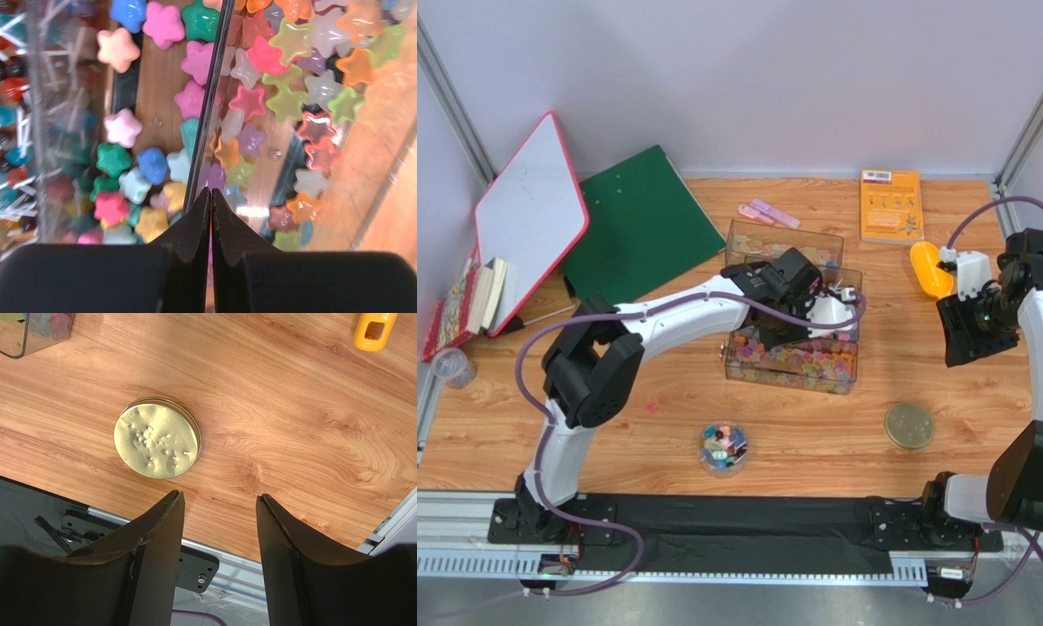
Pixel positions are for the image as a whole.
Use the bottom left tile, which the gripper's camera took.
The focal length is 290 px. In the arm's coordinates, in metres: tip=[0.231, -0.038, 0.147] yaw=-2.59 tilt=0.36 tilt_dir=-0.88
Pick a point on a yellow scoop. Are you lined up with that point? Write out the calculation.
Yellow scoop: pixel (376, 321)
Spot straight below the gripper: (229, 409)
Gap right in the image ≈ 0.104 m
Gap up in the image ≈ 0.075 m
Image right, in the arm's axes = (cos(yaw), sin(yaw)) = (cos(-2.59), sin(-2.59)) = (-0.852, -0.524)
Image up, in the arm's axes = (-sin(yaw), cos(yaw)) = (0.524, -0.852)
Move = gap right × image right + gap up × image up = 0.104 × (-0.852, -0.524) + 0.075 × (0.524, -0.852) = (-0.049, -0.118) m
New position = tip + move = (0.231, -0.038) + (-0.049, -0.118) = (0.182, -0.156) m
Distance to move = √((-0.049)² + (-0.118)²) = 0.128 m
Lined up (within 0.02 m)? 0.128 ≥ 0.02, so no
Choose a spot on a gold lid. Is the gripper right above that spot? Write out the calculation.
Gold lid: pixel (156, 440)
Spot straight below the gripper: (229, 409)
Gap right in the image ≈ -0.069 m
Gap up in the image ≈ -0.027 m
Image right, in the arm's axes = (cos(yaw), sin(yaw)) = (cos(-2.59), sin(-2.59)) = (-0.852, -0.524)
Image up, in the arm's axes = (-sin(yaw), cos(yaw)) = (0.524, -0.852)
Move = gap right × image right + gap up × image up = -0.069 × (-0.852, -0.524) + (-0.027) × (0.524, -0.852) = (0.045, 0.059) m
New position = tip + move = (0.231, -0.038) + (0.045, 0.059) = (0.276, 0.021) m
Distance to move = √(0.045² + 0.059²) = 0.074 m
Lined up (within 0.02 m)? 0.074 ≥ 0.02, so no
